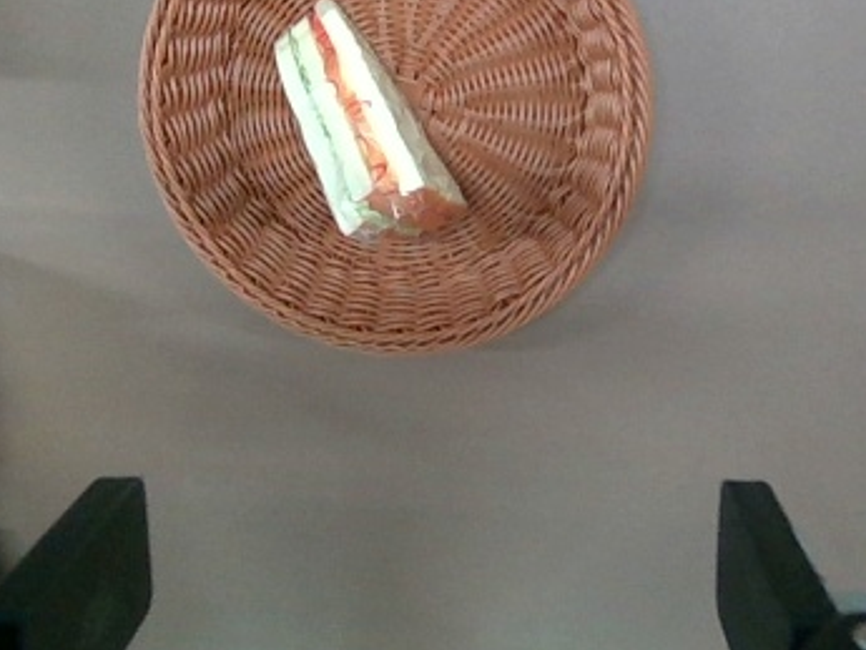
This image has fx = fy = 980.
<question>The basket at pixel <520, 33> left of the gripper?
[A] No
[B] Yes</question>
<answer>A</answer>
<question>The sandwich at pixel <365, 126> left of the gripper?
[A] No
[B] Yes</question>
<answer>B</answer>
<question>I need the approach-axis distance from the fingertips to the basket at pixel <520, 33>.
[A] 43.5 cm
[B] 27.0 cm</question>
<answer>A</answer>
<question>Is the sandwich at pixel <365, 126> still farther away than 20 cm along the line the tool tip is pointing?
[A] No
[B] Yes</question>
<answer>B</answer>
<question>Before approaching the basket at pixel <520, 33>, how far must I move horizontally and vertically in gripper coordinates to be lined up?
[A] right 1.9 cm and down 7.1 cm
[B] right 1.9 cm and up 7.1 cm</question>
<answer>B</answer>
